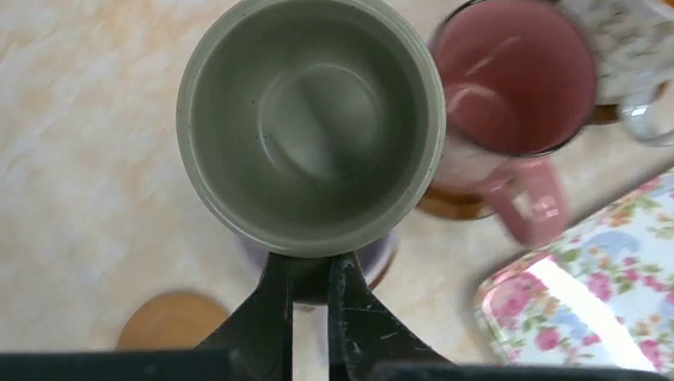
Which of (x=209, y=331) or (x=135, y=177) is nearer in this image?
(x=209, y=331)

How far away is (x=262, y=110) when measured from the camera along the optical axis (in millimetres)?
148

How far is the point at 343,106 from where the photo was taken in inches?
5.87

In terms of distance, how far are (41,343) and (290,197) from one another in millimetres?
309

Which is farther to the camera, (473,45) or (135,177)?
(135,177)

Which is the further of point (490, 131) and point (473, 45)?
point (490, 131)

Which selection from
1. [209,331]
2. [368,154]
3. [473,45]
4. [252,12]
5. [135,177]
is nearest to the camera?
[252,12]

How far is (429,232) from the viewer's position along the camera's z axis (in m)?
0.37

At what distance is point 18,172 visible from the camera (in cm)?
38.2

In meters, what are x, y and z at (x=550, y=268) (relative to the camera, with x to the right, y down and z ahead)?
(0.148, 0.054, 0.364)

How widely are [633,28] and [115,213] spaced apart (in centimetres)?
35.3

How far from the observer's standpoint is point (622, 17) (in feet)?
0.93

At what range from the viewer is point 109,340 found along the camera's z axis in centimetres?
36.0

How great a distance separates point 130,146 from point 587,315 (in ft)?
1.15

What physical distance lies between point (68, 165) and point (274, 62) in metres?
0.30

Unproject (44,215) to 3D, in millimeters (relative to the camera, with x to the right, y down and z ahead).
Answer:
(-219, 19, 376)

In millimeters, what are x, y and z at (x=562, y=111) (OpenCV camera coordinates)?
(121, -43, 283)

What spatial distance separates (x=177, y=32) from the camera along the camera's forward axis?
0.40 m

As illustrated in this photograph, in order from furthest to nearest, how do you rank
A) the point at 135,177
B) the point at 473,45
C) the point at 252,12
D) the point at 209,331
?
the point at 135,177
the point at 209,331
the point at 473,45
the point at 252,12

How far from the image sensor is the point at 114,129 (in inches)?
15.23

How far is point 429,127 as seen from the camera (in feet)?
0.41

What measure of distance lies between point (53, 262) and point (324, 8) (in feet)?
1.09

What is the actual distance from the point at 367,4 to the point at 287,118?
4.3 centimetres
